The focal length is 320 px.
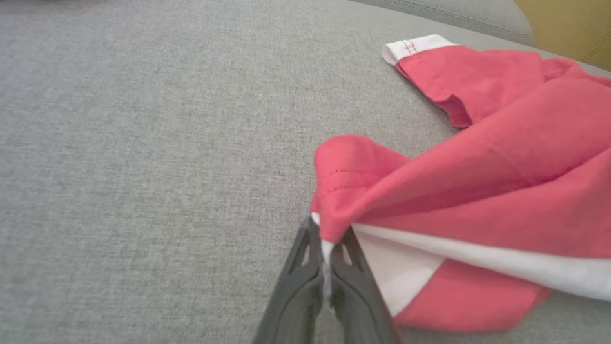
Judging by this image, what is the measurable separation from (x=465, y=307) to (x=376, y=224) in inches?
1.85

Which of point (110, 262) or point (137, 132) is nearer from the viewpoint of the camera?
point (110, 262)

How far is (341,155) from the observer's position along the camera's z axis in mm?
106

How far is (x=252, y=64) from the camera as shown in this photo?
19.9cm

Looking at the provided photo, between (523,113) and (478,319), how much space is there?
0.308ft

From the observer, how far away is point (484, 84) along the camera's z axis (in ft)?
0.657

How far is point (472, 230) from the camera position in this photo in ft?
0.370

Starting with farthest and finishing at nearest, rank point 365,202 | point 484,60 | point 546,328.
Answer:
1. point 484,60
2. point 546,328
3. point 365,202

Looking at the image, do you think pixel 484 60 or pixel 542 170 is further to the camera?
pixel 484 60

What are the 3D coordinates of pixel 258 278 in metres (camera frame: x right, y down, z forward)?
(-0.017, 0.040, 0.116)

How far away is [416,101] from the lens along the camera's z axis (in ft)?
0.671

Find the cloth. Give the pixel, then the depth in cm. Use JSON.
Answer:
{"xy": [492, 190], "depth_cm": 12.3}

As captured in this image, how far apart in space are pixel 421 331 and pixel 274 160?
97 millimetres

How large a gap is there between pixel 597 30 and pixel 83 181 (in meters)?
0.736

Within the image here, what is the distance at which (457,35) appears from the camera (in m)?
0.312

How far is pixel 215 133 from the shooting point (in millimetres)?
156

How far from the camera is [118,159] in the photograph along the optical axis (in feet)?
0.451

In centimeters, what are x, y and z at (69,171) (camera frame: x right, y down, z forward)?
(-9.5, 0.0, 13.0)
